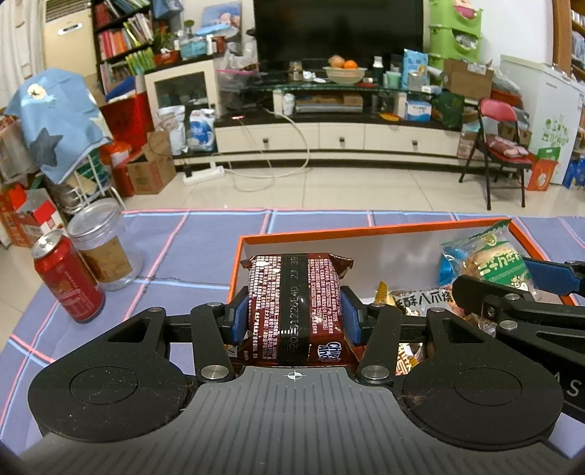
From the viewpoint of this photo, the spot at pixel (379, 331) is 0.08 m away.
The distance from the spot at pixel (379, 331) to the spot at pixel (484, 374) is 0.04 m.
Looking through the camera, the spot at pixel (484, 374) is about 0.05 m away.
